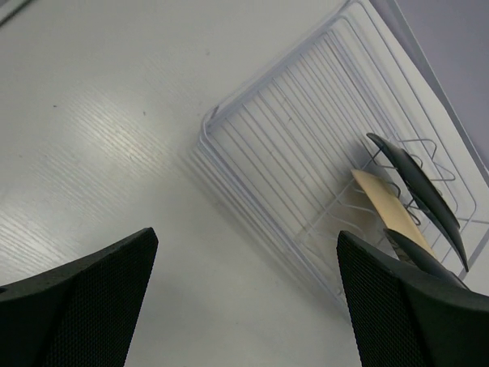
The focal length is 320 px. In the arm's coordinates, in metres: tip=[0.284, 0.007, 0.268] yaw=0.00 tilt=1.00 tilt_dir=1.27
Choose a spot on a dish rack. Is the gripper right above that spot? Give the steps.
Dish rack: pixel (283, 142)
Going straight down, the gripper lands at: (163, 219)
Error right in the image ≈ 0.160 m
Error up in the image ≈ 0.109 m
Image right, in the arm's axes = (cos(yaw), sin(yaw)) = (cos(0.00), sin(0.00)) = (1.000, 0.000)
Image up, in the arm's axes = (-sin(yaw), cos(yaw)) = (0.000, 1.000)
Move = error right × image right + error up × image up = 0.160 × (1.000, 0.000) + 0.109 × (0.000, 1.000) = (0.160, 0.109) m
New position = tip + move = (0.284, 0.007) + (0.160, 0.109) = (0.444, 0.116) m
Length of the move = √(0.160² + 0.109²) = 0.194 m
Lined up (within 0.02 m)? 0.194 ≥ 0.02, so no
